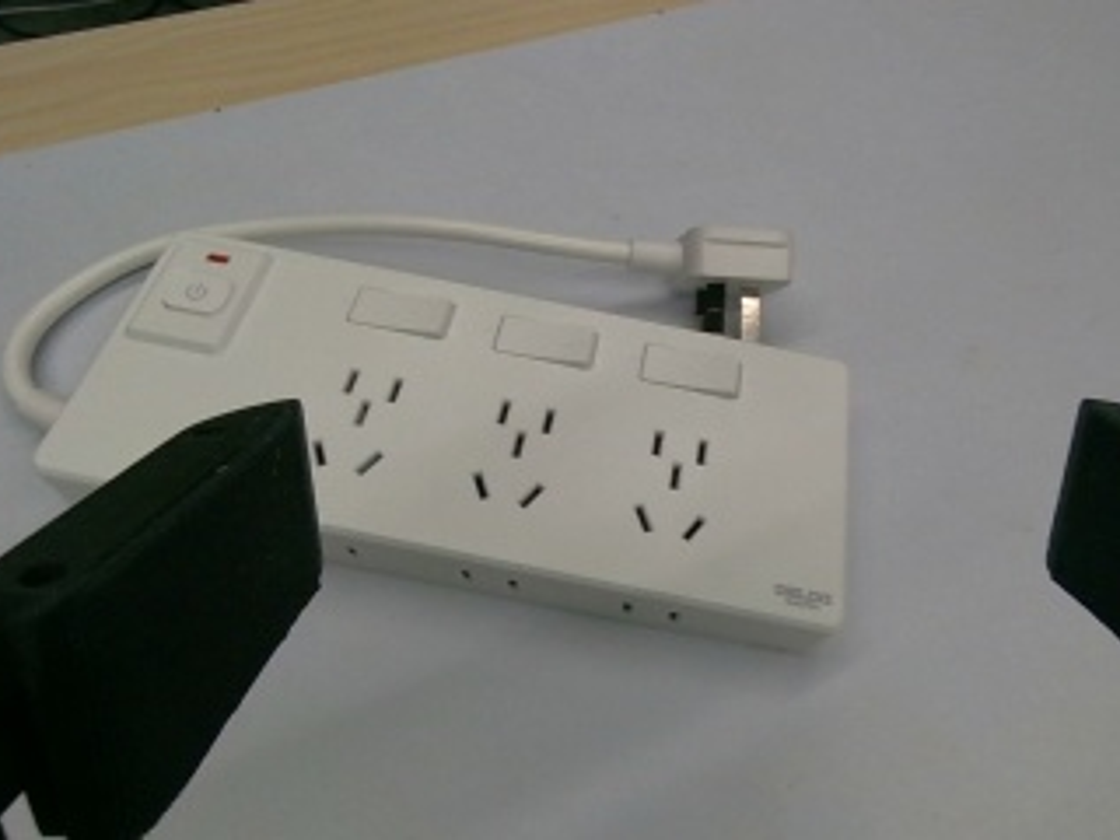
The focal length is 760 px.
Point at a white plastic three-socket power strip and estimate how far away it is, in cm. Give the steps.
Pixel: (470, 435)
Endpoints: (24, 413), (846, 440)
Size in pixels = √((846 − 24)² + (440 − 413)²) = 822 px
Real size ≈ 23.5 cm
Depth = focal length × real size / size in pixels = 760 × 23.5 / 822 = 21.7 cm
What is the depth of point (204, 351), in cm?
21.2
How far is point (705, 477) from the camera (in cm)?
20.9
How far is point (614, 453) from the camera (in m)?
0.21
